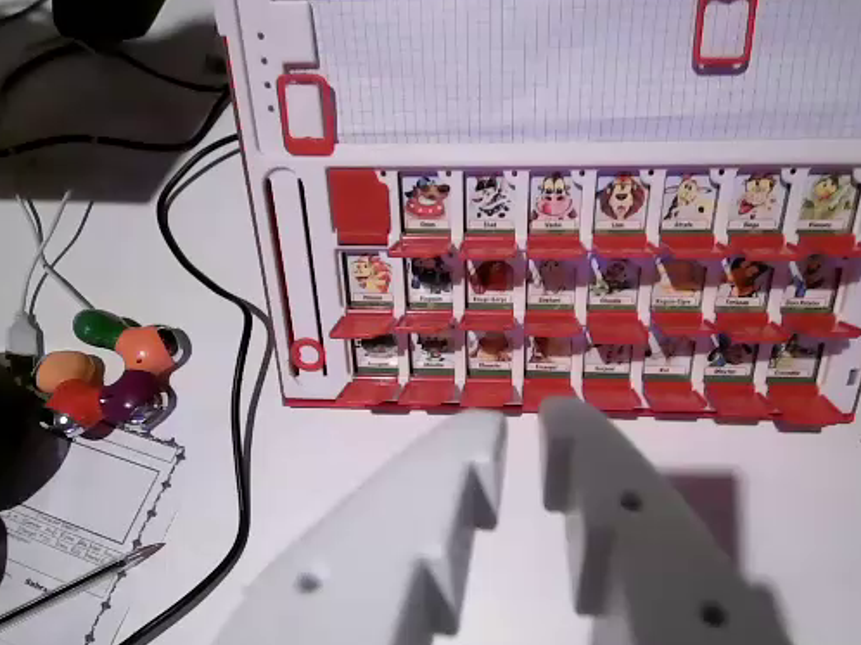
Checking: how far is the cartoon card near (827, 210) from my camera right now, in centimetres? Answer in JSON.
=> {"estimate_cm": 27.4}
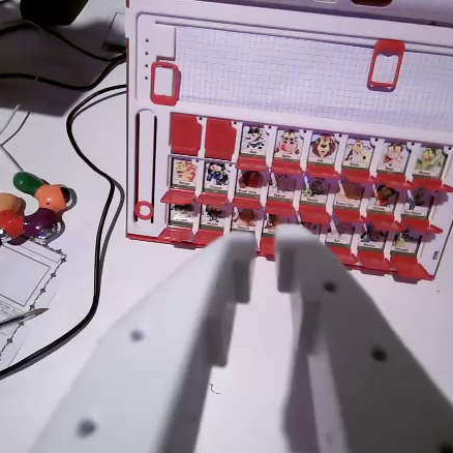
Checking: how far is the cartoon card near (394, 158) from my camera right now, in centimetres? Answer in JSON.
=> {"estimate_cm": 31.6}
